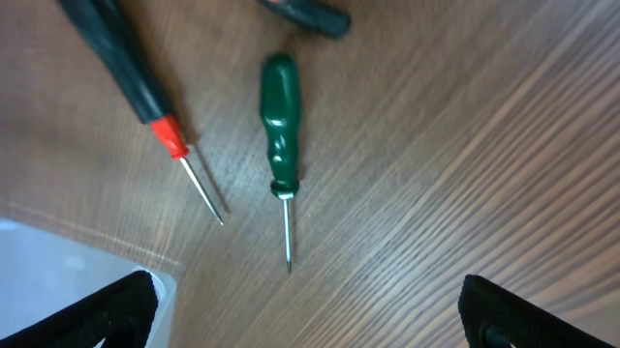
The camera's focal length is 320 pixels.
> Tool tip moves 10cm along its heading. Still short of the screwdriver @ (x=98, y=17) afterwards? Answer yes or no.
no
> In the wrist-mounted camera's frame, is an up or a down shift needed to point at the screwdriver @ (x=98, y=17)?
up
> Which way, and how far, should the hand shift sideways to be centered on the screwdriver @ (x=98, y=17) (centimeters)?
left by 8.9cm
